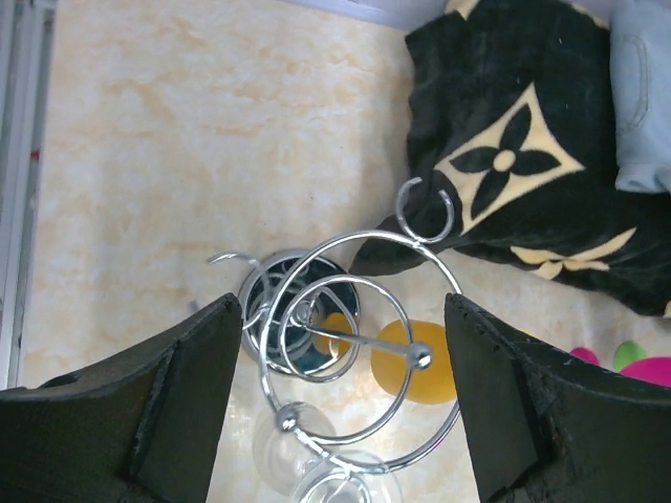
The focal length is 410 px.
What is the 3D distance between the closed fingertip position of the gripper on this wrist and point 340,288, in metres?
0.339

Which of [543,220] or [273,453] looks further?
[543,220]

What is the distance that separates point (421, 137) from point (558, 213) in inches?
6.72

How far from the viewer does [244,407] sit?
0.457 m

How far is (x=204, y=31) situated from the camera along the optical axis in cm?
49.2

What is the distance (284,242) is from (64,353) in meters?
0.254

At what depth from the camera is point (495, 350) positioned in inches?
3.86

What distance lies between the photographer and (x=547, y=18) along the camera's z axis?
452 millimetres

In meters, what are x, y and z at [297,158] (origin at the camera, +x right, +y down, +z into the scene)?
(-0.054, -0.116, 0.511)

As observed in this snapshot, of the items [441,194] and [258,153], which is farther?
[258,153]

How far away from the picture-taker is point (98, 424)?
63 millimetres

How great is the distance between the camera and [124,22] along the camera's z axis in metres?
0.463

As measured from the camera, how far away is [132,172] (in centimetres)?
44.7

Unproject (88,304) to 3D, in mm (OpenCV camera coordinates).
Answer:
(-261, 54, 420)

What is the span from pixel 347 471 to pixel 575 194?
357 mm

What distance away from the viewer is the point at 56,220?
41.9 centimetres

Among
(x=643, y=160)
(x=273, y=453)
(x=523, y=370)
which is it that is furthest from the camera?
(x=643, y=160)

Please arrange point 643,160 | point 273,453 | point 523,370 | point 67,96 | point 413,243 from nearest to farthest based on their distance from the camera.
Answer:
1. point 523,370
2. point 413,243
3. point 273,453
4. point 643,160
5. point 67,96

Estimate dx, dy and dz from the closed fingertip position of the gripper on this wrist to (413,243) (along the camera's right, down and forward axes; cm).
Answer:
(4.8, -2.5, 12.8)

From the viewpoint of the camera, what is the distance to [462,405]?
12.6 cm

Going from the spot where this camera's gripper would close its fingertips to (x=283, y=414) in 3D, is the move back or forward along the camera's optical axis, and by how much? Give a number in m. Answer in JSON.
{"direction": "forward", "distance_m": 0.070}

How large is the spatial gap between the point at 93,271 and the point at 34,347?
9.0 centimetres

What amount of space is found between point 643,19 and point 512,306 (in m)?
0.369

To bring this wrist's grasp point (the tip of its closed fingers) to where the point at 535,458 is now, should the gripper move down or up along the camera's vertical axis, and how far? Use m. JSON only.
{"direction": "down", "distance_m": 0.021}

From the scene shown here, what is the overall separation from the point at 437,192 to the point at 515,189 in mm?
80

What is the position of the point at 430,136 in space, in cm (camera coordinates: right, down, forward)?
(10.4, -13.4, 47.4)

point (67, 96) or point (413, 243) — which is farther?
point (67, 96)
